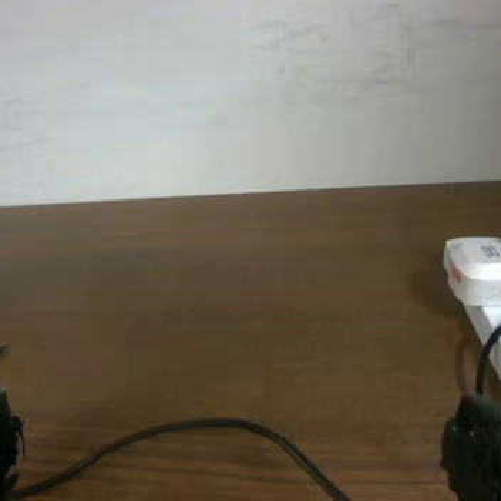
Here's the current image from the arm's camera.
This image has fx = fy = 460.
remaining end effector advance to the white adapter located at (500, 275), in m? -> Only counting the approach direction, the white adapter located at (500, 275) is forward of the fingertip plane by 0.218m.
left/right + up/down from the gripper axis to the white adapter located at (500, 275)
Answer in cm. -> In the gripper frame, pointing the fingers straight at the white adapter located at (500, 275) calls for a shift of 18.8cm to the right and 8.6cm down.
